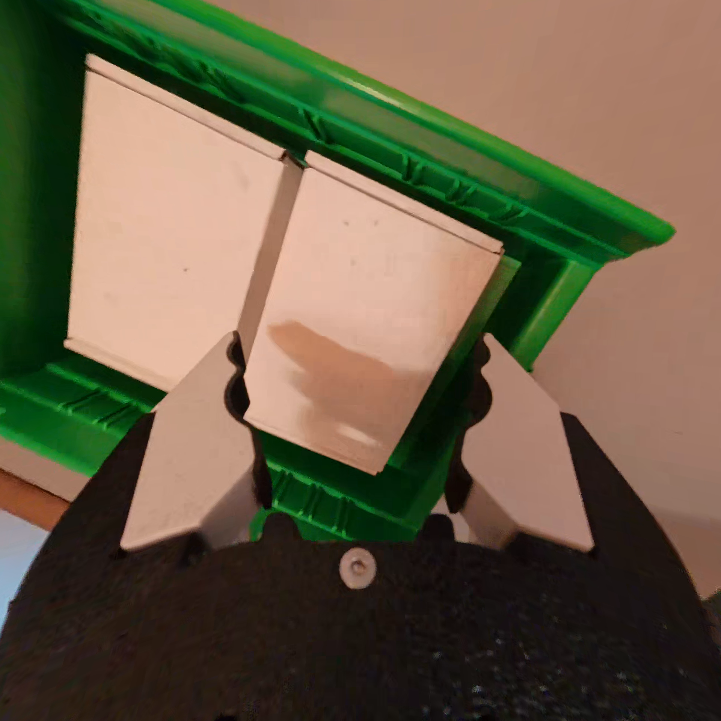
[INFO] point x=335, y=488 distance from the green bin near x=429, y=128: 20.5 centimetres.
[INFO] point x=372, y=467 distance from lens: 19.7 centimetres.
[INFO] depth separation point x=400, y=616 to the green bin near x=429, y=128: 5.6 centimetres.
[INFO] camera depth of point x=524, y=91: 17.0 centimetres.
